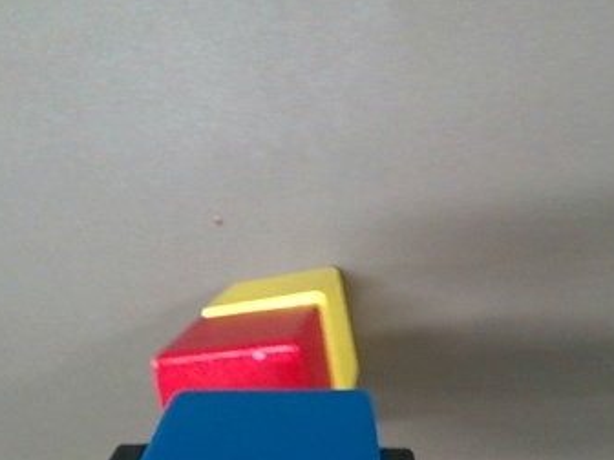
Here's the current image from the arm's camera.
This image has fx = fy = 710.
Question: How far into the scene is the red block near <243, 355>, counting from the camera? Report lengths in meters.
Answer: 0.216 m

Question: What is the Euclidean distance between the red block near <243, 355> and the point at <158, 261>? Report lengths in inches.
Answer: 4.6 in

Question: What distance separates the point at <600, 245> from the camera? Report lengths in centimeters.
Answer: 29.2 cm

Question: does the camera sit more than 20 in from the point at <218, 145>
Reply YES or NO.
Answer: NO

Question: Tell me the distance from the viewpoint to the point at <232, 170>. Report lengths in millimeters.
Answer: 310 mm

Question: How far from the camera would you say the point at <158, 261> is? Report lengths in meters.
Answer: 0.321 m

